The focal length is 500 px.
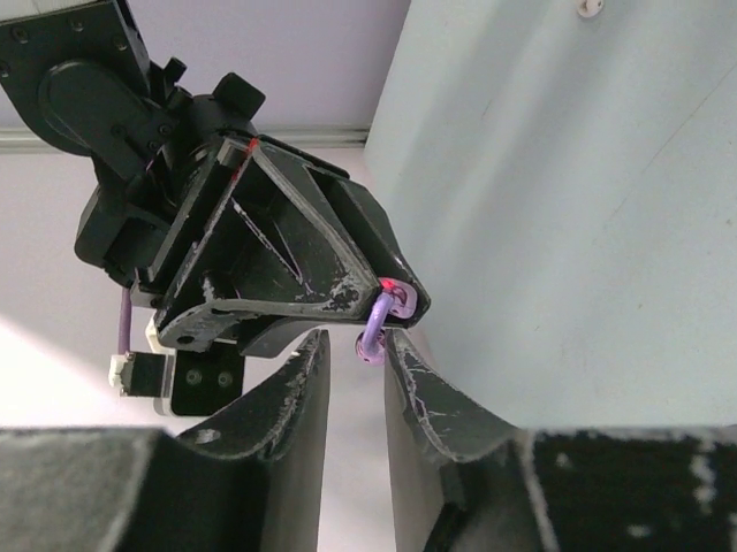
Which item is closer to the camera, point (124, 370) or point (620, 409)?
point (124, 370)

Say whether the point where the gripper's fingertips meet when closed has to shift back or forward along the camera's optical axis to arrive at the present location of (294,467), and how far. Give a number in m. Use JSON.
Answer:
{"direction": "back", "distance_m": 0.074}

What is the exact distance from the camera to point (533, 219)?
1.580ft

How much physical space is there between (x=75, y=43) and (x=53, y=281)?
1.912 feet

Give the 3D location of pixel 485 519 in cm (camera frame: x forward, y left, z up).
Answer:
(4.3, -1.0, -2.1)

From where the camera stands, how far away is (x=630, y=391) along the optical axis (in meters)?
0.394

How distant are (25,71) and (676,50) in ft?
1.244

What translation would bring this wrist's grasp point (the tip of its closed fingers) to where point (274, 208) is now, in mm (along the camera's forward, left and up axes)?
(46, 33, 46)

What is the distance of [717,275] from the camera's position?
0.320 meters

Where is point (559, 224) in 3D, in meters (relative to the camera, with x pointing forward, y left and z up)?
(0.451, -0.173, 0.047)

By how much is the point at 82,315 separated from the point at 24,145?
12.90 inches

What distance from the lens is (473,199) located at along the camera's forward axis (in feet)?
1.887

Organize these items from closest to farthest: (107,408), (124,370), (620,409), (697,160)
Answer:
(124,370), (697,160), (620,409), (107,408)

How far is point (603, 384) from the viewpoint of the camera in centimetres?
41.9

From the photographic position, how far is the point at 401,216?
774mm

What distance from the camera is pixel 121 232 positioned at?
0.898 feet

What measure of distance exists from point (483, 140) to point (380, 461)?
41.3 centimetres

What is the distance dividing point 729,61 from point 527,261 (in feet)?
0.775

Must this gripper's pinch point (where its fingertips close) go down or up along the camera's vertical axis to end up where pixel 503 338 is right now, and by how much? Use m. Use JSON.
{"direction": "down", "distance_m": 0.050}

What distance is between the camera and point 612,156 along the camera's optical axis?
38.8 centimetres

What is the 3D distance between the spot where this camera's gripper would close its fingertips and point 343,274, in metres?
0.025

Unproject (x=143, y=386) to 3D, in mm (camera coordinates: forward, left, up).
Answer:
(251, 115, -57)

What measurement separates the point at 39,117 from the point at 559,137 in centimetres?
39.0

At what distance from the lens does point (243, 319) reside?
23.3cm

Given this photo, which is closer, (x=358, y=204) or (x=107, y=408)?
(x=358, y=204)

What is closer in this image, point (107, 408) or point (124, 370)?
point (124, 370)

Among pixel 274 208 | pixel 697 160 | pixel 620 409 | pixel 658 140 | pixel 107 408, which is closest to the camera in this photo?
pixel 274 208
